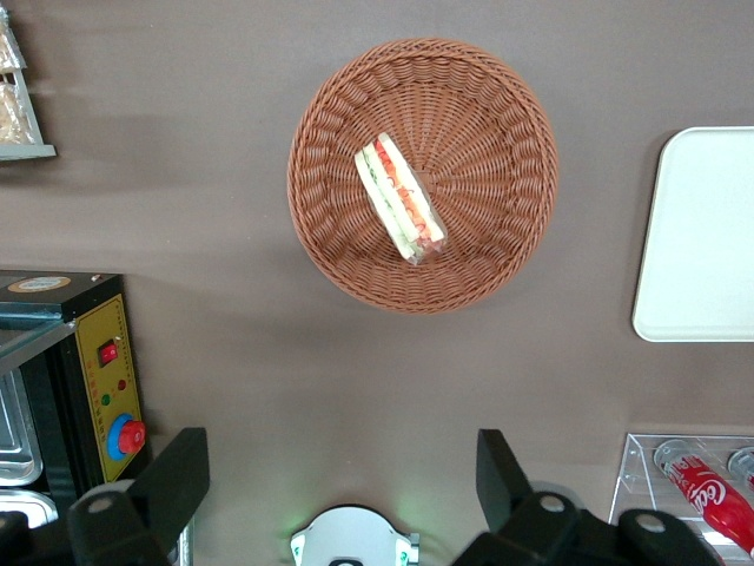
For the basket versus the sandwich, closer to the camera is the sandwich.
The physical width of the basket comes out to 290 millimetres.
